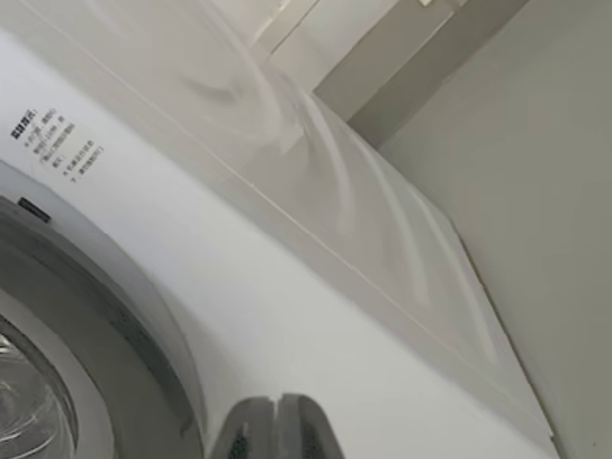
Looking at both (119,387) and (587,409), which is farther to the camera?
(587,409)

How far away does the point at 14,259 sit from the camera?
39.3 cm

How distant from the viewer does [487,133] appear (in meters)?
1.019

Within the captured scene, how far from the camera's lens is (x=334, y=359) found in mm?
501

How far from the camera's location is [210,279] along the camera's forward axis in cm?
46.1

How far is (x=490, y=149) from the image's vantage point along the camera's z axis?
98.7cm

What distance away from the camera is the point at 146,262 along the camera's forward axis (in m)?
0.452

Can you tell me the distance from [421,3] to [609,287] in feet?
2.117

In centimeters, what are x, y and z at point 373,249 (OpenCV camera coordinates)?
(5.0, 1.7, 58.4)

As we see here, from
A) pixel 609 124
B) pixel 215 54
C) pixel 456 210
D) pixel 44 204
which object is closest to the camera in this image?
pixel 44 204

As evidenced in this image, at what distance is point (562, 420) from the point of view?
0.634 metres

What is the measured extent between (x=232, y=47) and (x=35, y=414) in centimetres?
34.4

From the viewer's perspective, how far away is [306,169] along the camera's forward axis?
58.9 cm

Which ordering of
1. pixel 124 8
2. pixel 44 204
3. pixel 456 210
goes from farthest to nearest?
pixel 456 210 > pixel 124 8 > pixel 44 204

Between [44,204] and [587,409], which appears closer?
[44,204]

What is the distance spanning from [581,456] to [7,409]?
1.439ft

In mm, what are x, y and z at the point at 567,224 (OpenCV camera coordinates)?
(258, -3, 785)

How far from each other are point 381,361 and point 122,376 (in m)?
0.169

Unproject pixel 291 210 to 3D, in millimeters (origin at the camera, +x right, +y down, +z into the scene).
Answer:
(-10, -11, 509)

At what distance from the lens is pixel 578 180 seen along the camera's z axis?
32.11 inches

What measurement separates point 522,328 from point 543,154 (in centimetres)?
24.1

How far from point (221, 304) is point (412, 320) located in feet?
0.470
